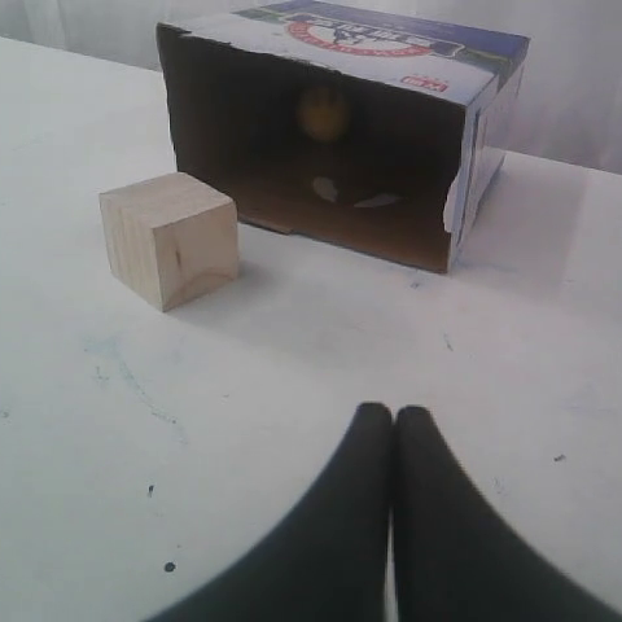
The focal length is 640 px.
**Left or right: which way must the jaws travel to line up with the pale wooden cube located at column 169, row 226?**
left

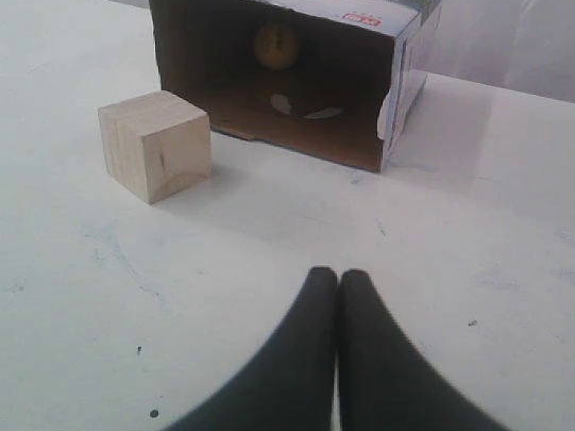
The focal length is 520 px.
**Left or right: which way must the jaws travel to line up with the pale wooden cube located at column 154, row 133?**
left

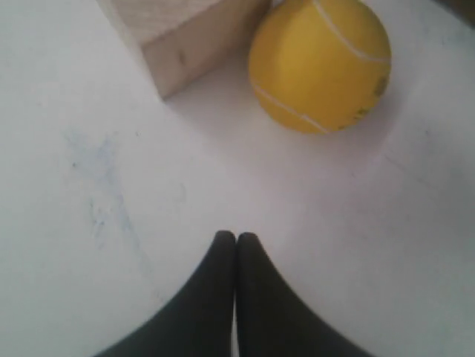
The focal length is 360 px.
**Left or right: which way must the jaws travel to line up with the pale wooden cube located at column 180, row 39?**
left

